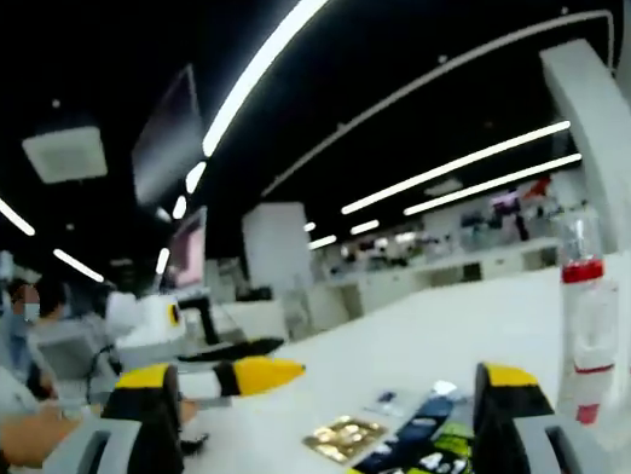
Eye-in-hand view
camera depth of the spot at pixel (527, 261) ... 67.6 in
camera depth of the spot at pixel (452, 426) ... 6.1 in
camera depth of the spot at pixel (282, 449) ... 7.4 in
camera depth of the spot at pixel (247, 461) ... 6.6 in
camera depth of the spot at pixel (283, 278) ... 172.5 in
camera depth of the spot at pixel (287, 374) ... 6.6 in
